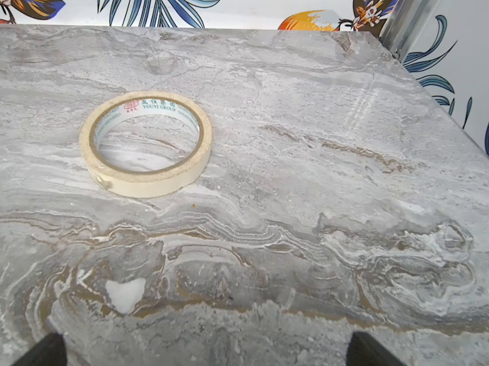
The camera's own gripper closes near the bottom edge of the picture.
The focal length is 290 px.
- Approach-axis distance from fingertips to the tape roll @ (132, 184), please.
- 10.9 cm
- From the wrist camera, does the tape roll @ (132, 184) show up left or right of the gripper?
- left
